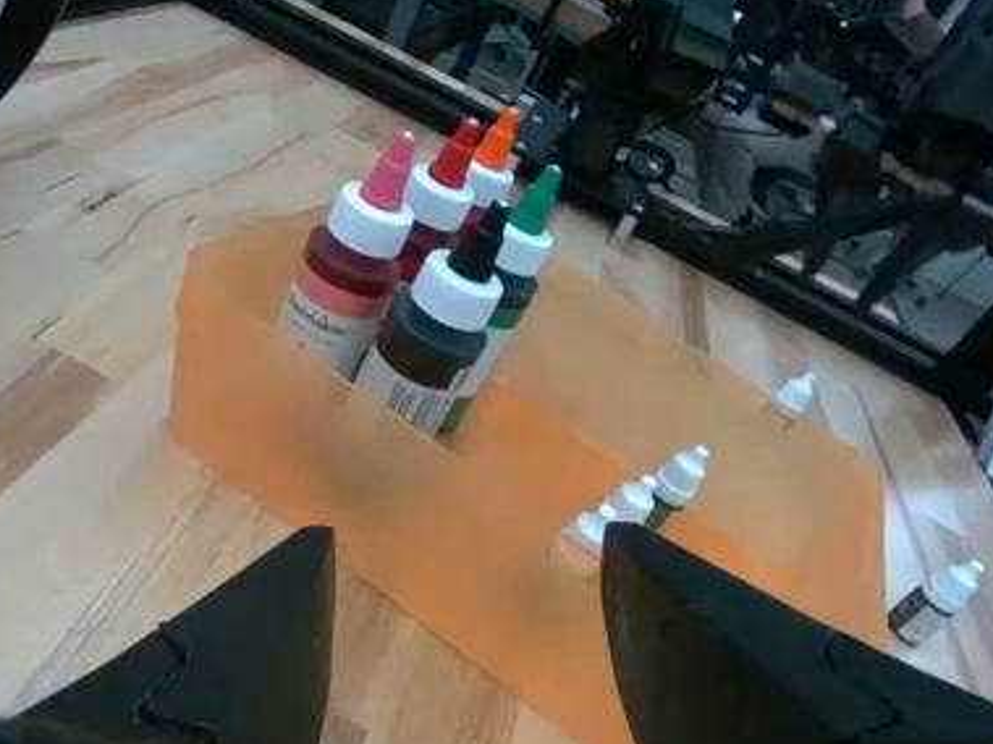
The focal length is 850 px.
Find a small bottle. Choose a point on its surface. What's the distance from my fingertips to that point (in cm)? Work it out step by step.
Where the fingertips would meet: pixel (478, 567), depth ~ 11.0 cm
Small bottle: pixel (931, 606), depth ~ 40.2 cm
Forward = object depth - fingertip depth = 40.2 - 11.0 = 29.2 cm
Right of the fingertips ~ 24.4 cm
Down from the fingertips ~ 7.0 cm
Straight-line distance = sqrt(forward**2 + right**2 + down**2) = sqrt(29.2**2 + 24.4**2 + 7.0**2) = 38.7 cm
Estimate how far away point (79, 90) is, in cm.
52.1
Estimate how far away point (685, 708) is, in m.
0.080
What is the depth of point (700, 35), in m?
0.620
